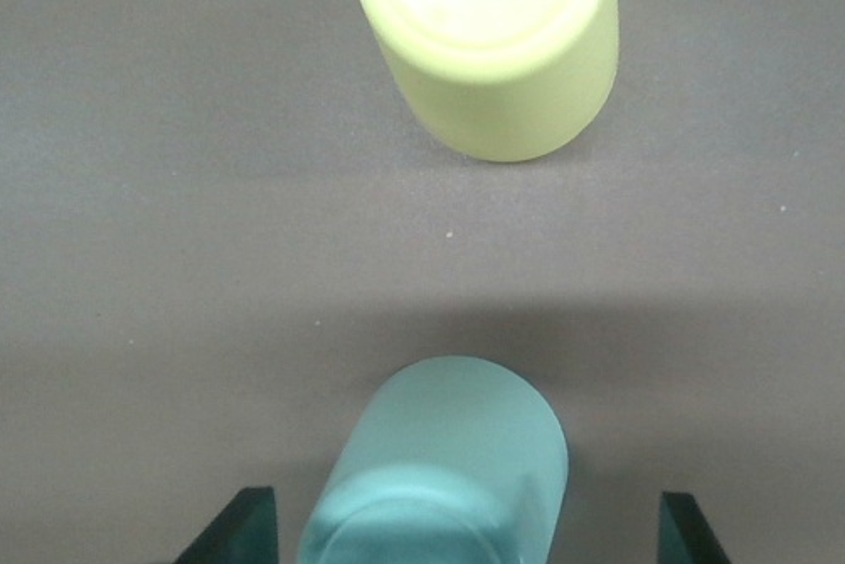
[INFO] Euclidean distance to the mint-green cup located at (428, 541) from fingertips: 1.0 inches
